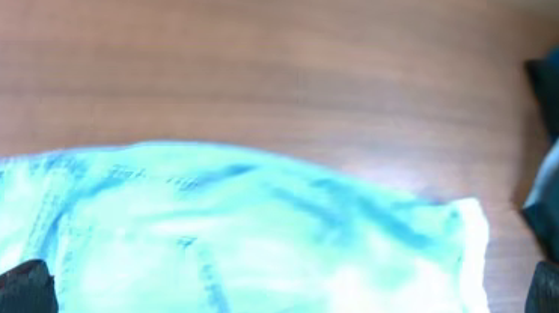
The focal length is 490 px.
The distance between the lens and the denim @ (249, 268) is 404 millimetres.
Relative to the jaws, the side-to-side position of the denim is 39 millimetres left.
